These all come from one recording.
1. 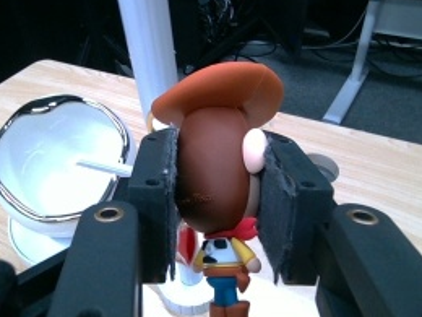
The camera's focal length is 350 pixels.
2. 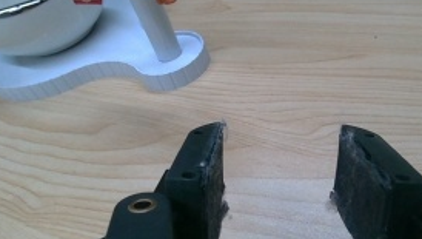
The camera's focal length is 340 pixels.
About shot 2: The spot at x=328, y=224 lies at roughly 16 cm from the camera.
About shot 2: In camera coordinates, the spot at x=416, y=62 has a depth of 21 cm.
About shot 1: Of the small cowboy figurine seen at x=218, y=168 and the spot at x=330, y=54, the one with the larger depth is the spot at x=330, y=54.
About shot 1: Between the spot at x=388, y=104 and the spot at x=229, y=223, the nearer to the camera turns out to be the spot at x=229, y=223.
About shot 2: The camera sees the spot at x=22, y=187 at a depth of 24 cm.
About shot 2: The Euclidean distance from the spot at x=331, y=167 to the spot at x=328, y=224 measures 3 cm.
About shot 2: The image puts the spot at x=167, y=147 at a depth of 22 cm.
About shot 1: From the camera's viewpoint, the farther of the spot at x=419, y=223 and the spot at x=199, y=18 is the spot at x=199, y=18.
